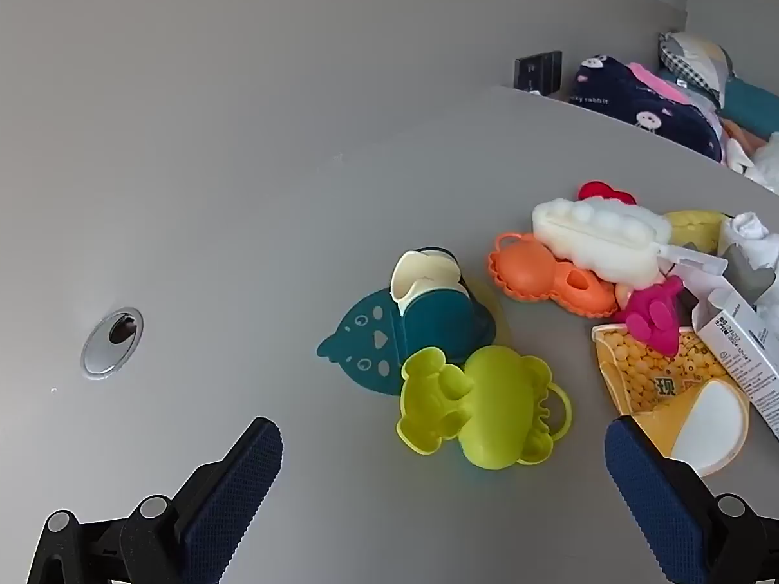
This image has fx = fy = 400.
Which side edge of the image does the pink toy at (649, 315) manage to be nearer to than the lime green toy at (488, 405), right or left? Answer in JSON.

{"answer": "right"}

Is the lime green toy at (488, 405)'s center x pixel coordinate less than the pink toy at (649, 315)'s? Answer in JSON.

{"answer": "yes"}

